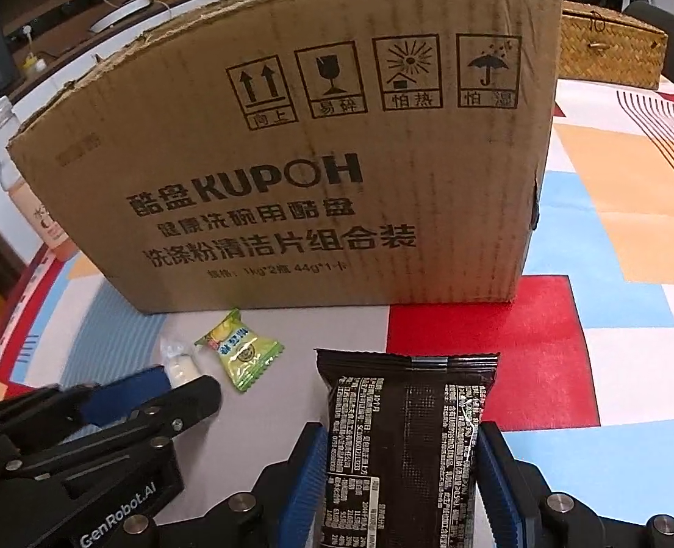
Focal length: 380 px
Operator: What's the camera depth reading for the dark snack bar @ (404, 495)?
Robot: Maybe 0.096 meters.
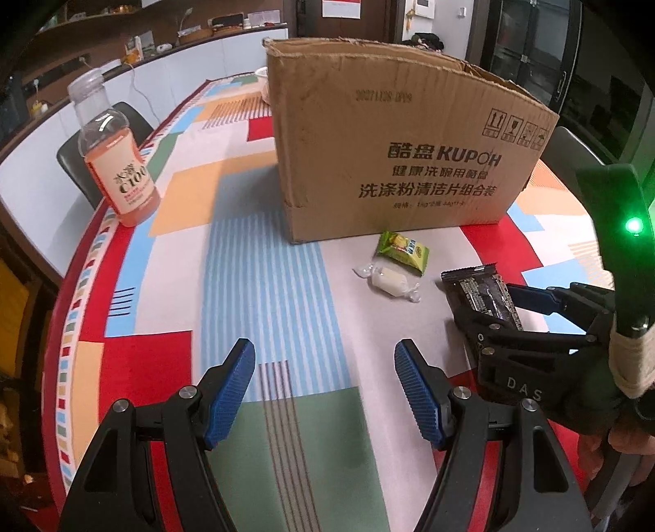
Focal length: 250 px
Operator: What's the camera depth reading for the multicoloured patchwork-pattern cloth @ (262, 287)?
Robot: Maybe 0.186 meters.
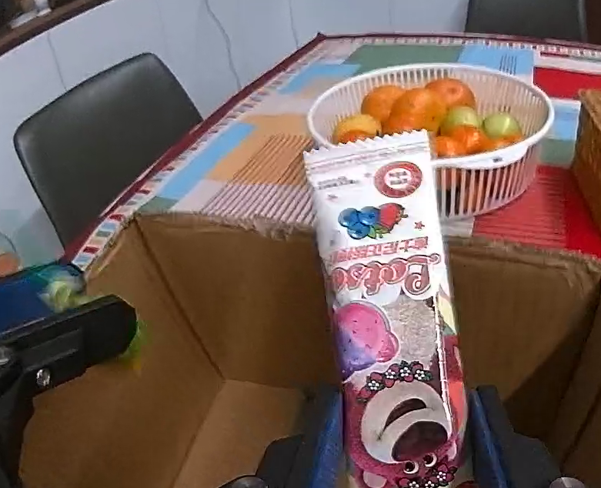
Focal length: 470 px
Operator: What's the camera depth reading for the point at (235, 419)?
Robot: Maybe 0.296 meters.
